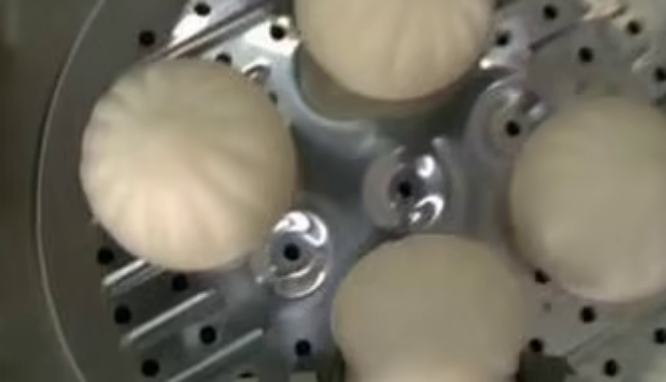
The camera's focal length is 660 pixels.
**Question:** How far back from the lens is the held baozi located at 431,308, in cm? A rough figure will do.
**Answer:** 22 centimeters

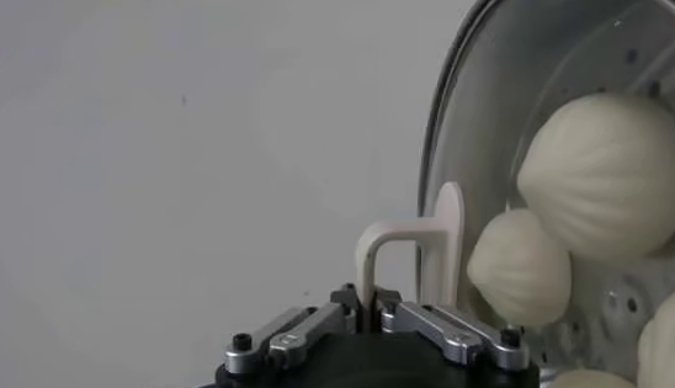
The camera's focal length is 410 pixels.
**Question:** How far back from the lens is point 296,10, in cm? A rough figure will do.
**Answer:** 46 centimeters

